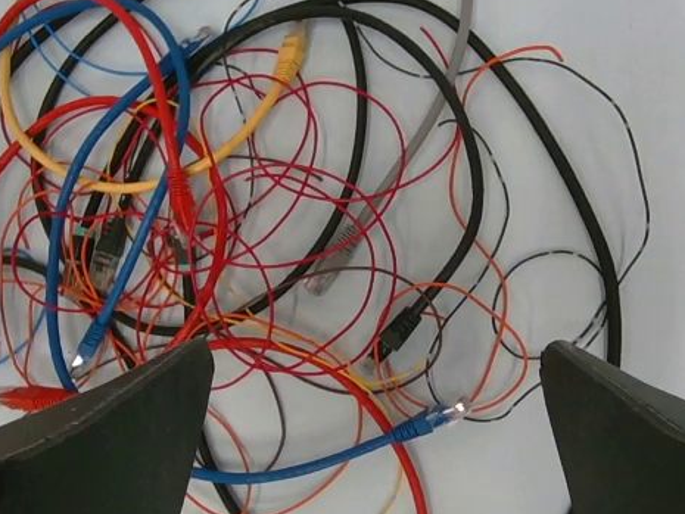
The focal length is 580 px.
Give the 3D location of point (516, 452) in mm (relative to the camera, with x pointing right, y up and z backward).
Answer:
(93, -104, -296)

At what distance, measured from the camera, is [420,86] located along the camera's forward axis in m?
0.33

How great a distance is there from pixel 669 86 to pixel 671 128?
23 mm

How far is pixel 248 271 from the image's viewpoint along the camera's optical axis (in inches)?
13.53

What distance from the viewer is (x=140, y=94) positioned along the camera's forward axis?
0.36 meters

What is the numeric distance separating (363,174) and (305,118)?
0.05 meters

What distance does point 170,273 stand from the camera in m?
0.35

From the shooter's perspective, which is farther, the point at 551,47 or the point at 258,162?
the point at 258,162

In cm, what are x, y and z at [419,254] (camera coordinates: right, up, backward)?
(4.3, 0.1, -32.1)

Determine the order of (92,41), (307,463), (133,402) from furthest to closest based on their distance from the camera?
(92,41) → (307,463) → (133,402)

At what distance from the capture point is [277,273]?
33.9 centimetres

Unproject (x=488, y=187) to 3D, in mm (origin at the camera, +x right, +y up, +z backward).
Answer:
(81, 38, -316)

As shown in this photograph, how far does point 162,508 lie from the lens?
117 mm

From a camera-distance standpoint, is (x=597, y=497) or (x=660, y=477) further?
(x=597, y=497)

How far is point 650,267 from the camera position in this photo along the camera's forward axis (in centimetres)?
29.1

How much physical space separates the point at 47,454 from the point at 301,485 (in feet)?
0.86

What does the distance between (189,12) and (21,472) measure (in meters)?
0.36

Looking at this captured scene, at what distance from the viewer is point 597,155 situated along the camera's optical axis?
0.30 m

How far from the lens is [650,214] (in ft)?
0.96

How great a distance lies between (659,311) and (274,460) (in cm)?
22.5

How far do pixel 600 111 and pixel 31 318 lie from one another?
0.36 meters

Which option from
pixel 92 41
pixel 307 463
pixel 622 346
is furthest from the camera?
pixel 92 41

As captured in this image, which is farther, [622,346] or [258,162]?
[258,162]
